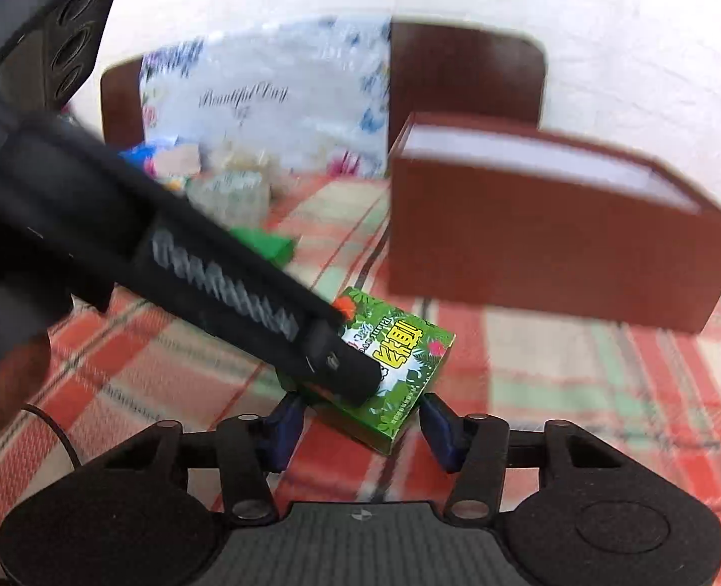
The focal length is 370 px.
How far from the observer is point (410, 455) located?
152 millimetres

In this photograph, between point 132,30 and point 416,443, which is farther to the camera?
point 132,30

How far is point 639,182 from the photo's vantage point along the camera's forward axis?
31.3 cm

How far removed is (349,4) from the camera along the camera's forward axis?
42.8 cm

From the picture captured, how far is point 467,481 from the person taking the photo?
0.204 feet

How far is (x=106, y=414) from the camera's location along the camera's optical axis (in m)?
0.156

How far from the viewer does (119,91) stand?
0.574 metres

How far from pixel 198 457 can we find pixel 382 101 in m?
0.504

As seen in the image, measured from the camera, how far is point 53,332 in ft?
0.685

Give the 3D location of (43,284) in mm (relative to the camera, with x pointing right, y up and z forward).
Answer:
(-80, 3, 68)

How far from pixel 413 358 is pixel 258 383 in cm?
8.9

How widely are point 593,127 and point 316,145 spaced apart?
0.412 m

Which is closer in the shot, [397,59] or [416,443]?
[416,443]

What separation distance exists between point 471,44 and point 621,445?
482 mm

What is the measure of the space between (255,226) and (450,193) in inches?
8.41

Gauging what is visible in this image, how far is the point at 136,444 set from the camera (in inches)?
2.85

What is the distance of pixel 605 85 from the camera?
1.242 feet

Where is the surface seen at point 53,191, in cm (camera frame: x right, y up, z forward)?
(-4.6, 1.6, 4.0)

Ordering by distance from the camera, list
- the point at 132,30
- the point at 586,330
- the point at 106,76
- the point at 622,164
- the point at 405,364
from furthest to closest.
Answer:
the point at 106,76
the point at 132,30
the point at 622,164
the point at 586,330
the point at 405,364

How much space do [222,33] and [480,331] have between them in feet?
1.972

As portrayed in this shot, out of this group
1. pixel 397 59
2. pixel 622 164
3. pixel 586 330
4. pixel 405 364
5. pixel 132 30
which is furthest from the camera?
pixel 132 30

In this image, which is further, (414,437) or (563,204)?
(563,204)

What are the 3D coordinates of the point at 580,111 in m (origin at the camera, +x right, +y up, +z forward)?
(0.306, 0.259, 0.413)
